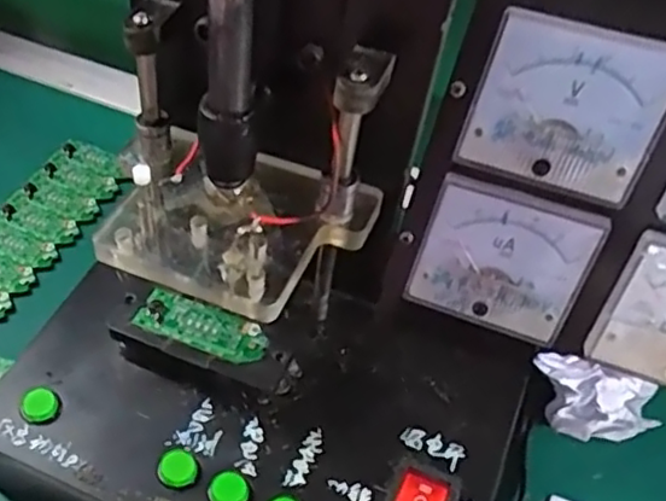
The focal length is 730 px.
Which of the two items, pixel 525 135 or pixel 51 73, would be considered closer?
pixel 525 135

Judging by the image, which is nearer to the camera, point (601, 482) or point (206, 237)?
point (206, 237)

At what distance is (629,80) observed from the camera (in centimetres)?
29.2

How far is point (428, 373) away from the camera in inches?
13.58

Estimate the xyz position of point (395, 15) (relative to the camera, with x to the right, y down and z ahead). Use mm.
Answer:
(20, -82, 277)

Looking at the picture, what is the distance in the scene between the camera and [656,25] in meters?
0.284

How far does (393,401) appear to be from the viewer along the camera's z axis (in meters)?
0.333

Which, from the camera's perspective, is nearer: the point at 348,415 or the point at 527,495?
the point at 348,415

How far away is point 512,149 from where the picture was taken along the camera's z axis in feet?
0.994

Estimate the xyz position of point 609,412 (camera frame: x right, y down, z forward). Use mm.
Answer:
(137, 83, 392)

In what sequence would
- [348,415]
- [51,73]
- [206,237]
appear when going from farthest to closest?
[51,73]
[348,415]
[206,237]

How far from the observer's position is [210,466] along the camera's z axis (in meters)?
0.297

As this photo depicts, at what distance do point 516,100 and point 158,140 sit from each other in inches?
5.63

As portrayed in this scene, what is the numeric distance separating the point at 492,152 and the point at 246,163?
96 mm

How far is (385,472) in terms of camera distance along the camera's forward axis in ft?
1.006

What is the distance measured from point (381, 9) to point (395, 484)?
7.21 inches

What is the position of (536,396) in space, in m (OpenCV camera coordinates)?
(0.104, 0.078, 0.399)

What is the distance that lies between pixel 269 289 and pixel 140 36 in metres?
0.108

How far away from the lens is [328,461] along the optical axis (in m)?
0.307

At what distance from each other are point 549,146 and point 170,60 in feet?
0.497

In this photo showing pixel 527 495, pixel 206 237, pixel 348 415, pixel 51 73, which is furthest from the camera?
pixel 51 73

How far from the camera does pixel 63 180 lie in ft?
1.549
